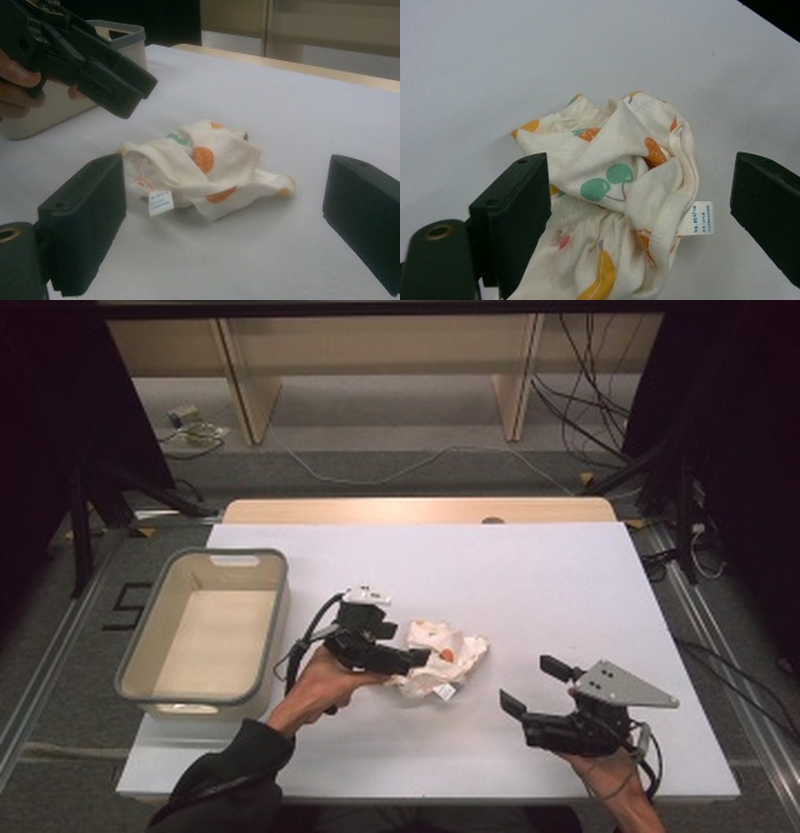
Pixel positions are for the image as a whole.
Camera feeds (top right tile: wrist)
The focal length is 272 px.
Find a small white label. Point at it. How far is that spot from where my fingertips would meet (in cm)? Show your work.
Where the fingertips would meet: at (643, 168), depth ≈ 11.4 cm
Small white label: at (699, 219), depth ≈ 17.3 cm
Ahead = object depth - fingertip depth = 17.3 - 11.4 = 5.9 cm
Right of the fingertips ≈ 4.1 cm
Down from the fingertips ≈ 3.7 cm
Total distance = √(ahead² + right² + down²) = √(5.9² + 4.1² + 3.7²) = 8.1 cm
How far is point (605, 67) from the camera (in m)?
0.269
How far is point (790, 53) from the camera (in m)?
0.375
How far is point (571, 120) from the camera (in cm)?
18.7
